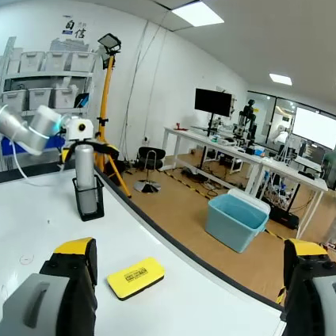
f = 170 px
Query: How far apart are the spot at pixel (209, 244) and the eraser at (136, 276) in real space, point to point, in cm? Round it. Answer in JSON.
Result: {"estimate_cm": 132}
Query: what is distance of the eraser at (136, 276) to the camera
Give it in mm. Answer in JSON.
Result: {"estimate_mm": 257}
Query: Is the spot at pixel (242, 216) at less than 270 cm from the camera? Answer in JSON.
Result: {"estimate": true}
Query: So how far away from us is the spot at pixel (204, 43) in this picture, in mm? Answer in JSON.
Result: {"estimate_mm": 2851}
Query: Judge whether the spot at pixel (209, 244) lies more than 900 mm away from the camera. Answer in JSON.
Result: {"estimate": true}
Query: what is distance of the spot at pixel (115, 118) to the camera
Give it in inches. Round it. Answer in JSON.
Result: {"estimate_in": 100}
